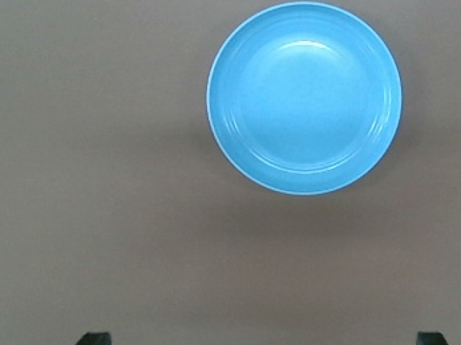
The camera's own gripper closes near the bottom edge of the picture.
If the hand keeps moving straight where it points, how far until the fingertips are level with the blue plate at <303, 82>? ~15.0 in
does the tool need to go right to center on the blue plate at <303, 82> Yes
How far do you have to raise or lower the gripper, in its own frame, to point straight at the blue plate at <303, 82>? Up 3.9 in
